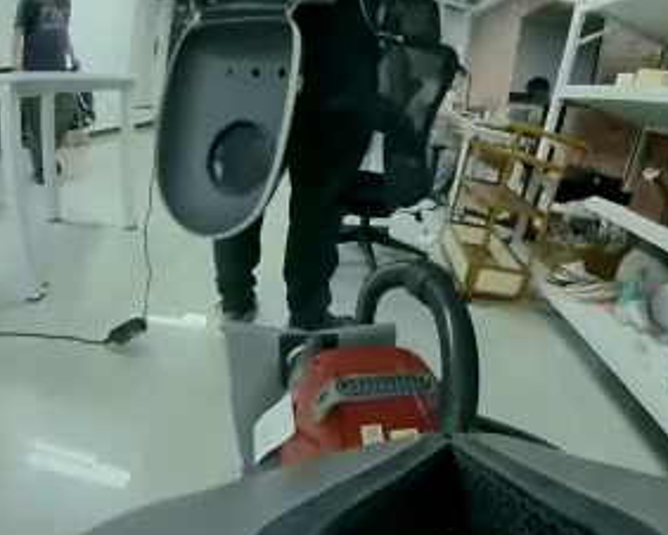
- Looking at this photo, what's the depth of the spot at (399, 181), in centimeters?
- It's about 136.9 cm away.
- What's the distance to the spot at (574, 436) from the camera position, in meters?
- 0.806 m, roughly.
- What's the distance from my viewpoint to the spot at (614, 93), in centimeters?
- It's roughly 92.9 cm from the lens.
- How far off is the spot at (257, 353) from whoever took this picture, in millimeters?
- Close to 552 mm.
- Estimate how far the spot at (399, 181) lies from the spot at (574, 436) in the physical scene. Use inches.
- Looks like 42.8 in.
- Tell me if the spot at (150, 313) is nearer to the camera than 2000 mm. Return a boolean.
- true
